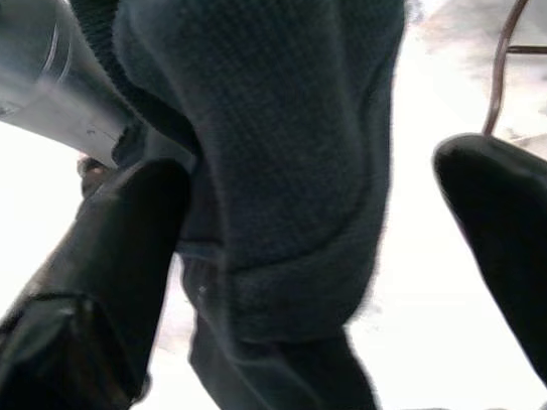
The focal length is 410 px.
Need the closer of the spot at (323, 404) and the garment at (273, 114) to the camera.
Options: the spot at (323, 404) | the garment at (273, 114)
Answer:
the garment at (273, 114)
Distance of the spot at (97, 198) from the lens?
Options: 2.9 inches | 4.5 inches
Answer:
2.9 inches
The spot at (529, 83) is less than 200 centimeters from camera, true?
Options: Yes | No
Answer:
Yes
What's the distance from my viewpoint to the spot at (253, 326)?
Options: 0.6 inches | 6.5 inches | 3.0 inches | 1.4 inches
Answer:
3.0 inches
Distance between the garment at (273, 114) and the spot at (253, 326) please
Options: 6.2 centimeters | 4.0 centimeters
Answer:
4.0 centimeters
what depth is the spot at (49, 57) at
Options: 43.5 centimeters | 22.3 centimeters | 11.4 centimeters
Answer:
22.3 centimeters
